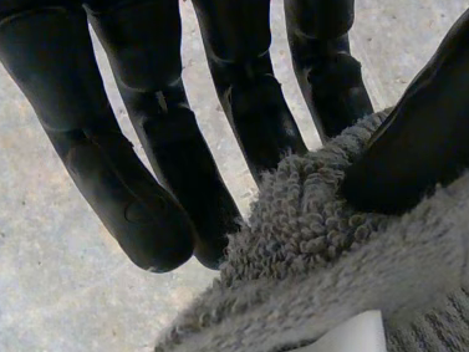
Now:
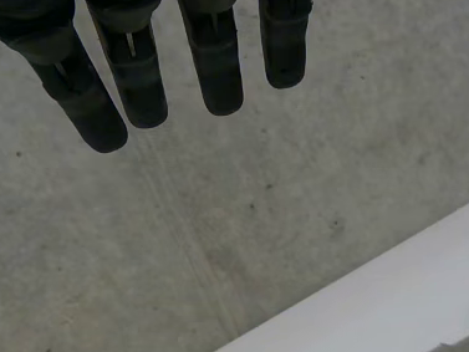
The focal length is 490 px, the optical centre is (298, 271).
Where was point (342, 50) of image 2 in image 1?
out of view
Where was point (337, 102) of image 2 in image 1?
out of view
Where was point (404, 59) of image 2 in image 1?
out of view
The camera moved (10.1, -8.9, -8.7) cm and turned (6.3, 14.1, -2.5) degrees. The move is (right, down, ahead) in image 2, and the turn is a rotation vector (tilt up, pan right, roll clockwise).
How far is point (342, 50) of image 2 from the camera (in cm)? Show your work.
Match in image 1: out of view, so can't triangulate
Estimated depth: about 74.2 cm
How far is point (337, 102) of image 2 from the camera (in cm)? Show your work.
Match in image 1: out of view, so can't triangulate
Estimated depth: about 74.0 cm
